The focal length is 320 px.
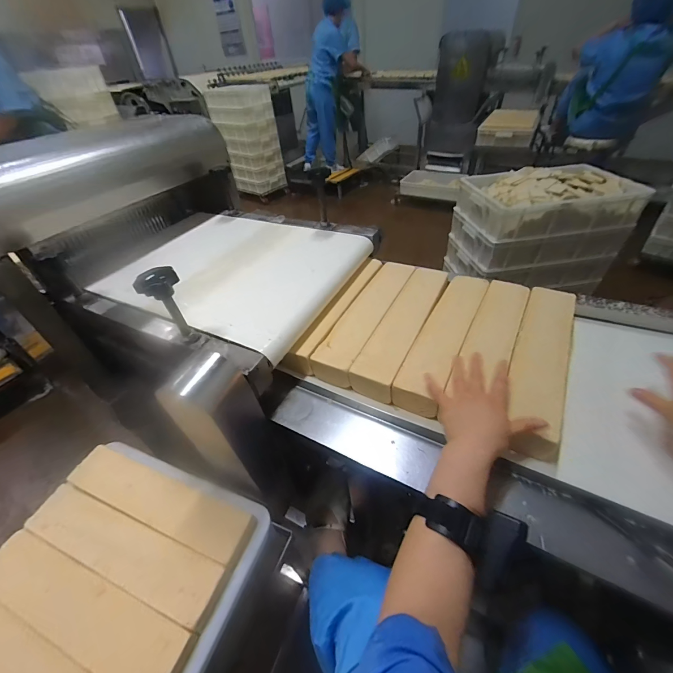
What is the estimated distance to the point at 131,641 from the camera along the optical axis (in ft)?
1.342

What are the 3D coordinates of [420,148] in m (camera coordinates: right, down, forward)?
(0.652, -1.461, 2.466)

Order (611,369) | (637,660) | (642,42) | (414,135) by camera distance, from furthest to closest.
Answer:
(414,135) → (642,42) → (611,369) → (637,660)

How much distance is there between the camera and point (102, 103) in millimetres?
1883

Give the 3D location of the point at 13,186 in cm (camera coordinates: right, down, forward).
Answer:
(-58.8, -27.3, 57.9)

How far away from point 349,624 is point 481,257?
123.7cm

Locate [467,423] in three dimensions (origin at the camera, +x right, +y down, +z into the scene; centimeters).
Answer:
(16.6, 11.0, 40.3)

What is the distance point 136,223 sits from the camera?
968 mm

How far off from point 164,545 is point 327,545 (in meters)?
0.331

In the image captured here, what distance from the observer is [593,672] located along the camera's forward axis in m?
0.442

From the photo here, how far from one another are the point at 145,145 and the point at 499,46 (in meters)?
2.144

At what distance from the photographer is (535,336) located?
1.666 feet

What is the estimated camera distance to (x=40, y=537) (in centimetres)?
50.0

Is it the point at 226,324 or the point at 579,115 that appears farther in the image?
the point at 579,115

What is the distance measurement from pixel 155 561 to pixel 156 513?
71mm

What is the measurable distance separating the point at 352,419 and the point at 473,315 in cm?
29.4

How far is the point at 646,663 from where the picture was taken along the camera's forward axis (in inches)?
16.34

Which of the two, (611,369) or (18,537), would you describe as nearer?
(18,537)

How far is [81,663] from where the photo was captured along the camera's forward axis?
397 millimetres

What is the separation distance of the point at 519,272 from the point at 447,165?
1.435 meters

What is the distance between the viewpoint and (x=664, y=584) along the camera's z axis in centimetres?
34.2

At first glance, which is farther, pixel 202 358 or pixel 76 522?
pixel 76 522

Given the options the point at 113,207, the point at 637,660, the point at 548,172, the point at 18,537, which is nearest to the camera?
the point at 637,660
